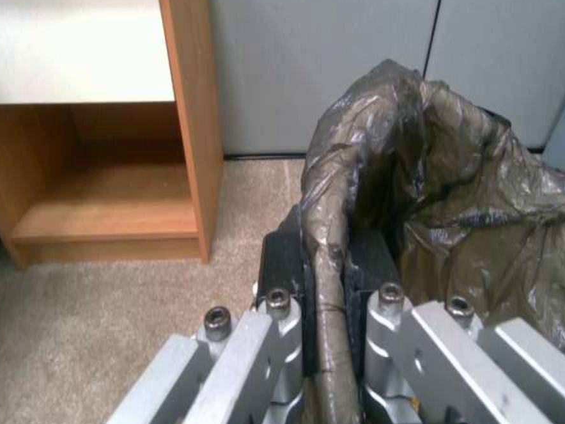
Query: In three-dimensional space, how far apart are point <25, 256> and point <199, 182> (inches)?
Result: 15.0
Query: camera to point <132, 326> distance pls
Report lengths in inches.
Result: 22.6
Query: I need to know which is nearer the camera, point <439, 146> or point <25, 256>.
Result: point <439, 146>
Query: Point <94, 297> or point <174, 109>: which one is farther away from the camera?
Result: point <174, 109>
